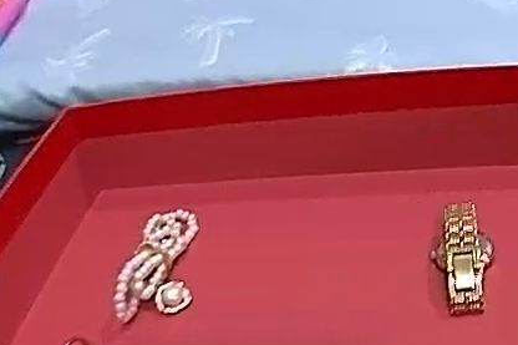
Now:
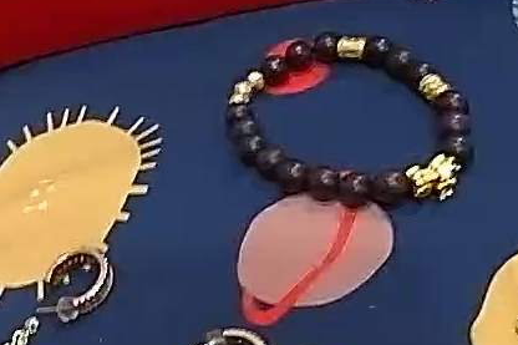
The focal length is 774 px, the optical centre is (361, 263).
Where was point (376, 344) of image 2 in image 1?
out of view
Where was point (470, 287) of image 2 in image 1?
out of view
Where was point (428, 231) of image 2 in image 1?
out of view
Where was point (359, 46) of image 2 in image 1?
out of view
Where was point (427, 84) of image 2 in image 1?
out of view
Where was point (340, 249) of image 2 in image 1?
out of view
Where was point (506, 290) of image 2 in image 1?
out of view
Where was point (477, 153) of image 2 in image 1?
out of view
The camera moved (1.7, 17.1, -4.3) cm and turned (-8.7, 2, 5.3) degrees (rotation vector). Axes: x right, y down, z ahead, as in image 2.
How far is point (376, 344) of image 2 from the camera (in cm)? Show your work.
Same point in image 1: out of view, so can't triangulate
Estimated depth ~ 15.2 cm
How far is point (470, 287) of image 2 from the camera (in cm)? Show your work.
Same point in image 1: out of view, so can't triangulate
Estimated depth ~ 15.6 cm
